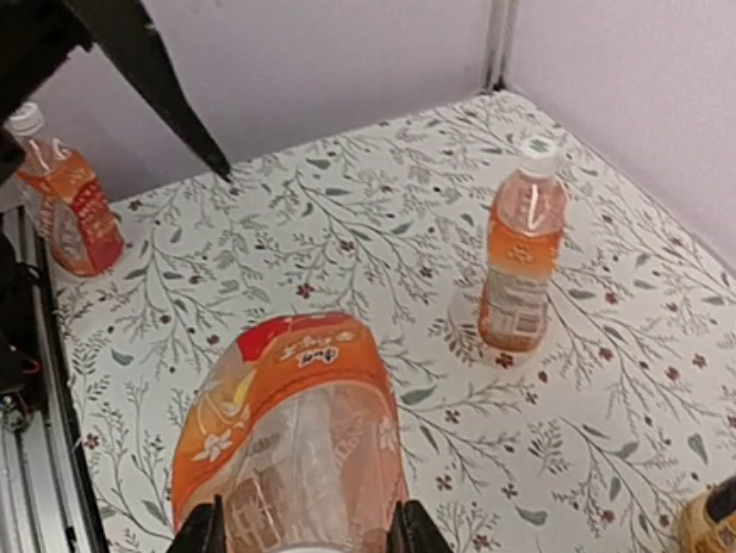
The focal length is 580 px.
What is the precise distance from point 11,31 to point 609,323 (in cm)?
56.2

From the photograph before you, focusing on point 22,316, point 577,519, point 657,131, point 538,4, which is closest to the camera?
point 577,519

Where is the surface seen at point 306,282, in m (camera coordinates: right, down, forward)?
(-0.063, 0.006, 0.583)

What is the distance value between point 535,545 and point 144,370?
0.370m

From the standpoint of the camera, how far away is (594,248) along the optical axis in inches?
24.84

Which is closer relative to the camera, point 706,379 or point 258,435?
point 258,435

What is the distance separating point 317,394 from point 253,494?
0.98 inches

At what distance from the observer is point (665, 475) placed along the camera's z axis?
44.5cm

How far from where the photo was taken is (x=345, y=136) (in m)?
0.759

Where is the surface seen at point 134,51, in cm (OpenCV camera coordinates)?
(-6.4, -6.2, 14.3)

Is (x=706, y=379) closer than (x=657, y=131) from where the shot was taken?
Yes

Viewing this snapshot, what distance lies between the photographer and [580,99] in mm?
763

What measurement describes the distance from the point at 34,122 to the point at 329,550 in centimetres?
51.2

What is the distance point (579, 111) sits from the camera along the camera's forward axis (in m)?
0.775

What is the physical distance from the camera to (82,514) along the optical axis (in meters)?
0.403

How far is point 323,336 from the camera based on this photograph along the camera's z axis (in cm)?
13.8

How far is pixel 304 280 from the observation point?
58.5cm

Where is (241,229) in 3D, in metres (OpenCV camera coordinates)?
(-0.141, -0.052, 0.633)

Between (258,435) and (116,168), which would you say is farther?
(116,168)

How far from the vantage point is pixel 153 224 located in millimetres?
633

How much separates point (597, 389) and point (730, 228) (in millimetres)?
295

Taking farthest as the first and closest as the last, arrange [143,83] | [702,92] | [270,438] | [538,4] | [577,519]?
1. [538,4]
2. [702,92]
3. [577,519]
4. [143,83]
5. [270,438]

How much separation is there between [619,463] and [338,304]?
1.000 ft
